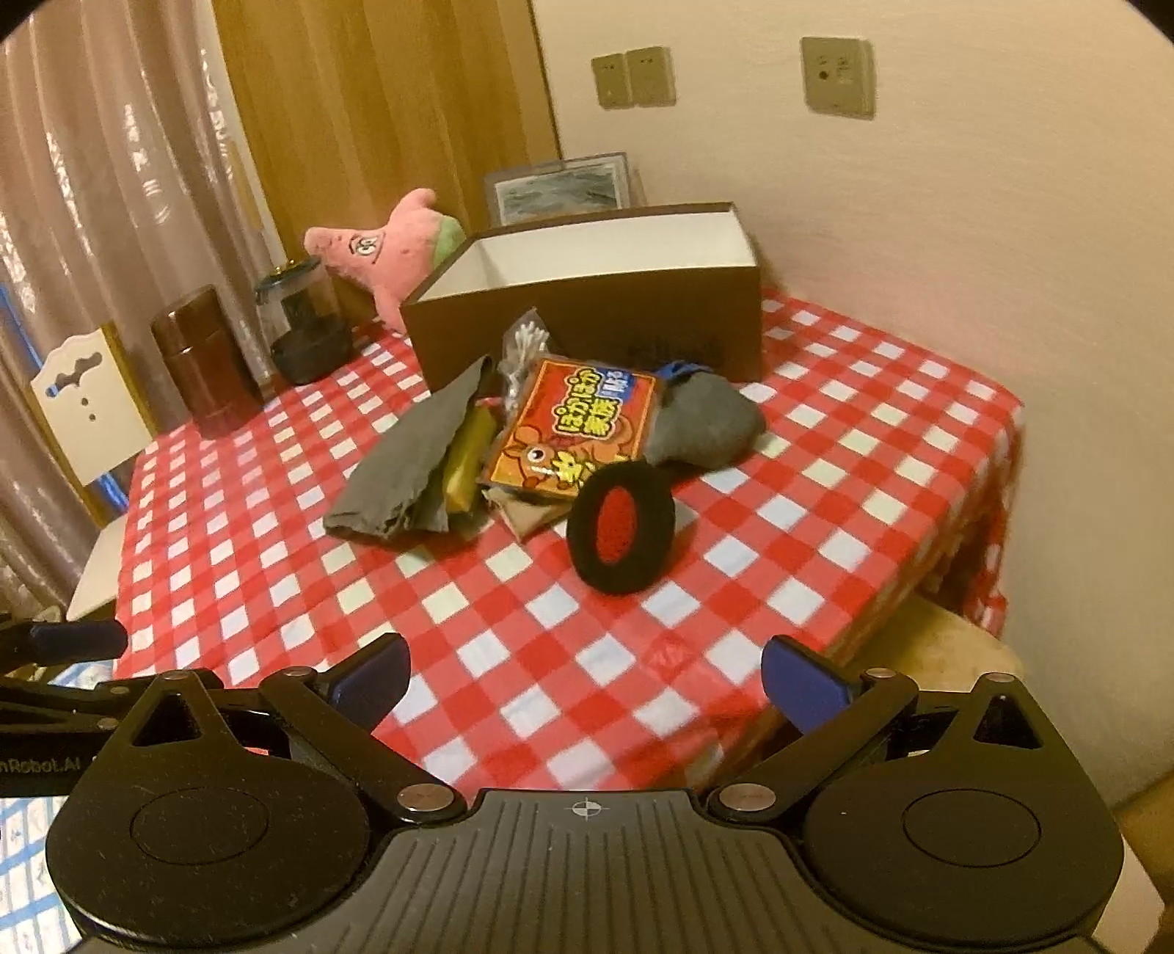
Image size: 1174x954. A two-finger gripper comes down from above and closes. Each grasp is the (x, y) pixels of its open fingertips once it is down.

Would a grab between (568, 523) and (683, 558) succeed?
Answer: No

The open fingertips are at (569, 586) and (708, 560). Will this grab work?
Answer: No

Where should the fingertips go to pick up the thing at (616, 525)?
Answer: [[556, 550], [691, 525]]

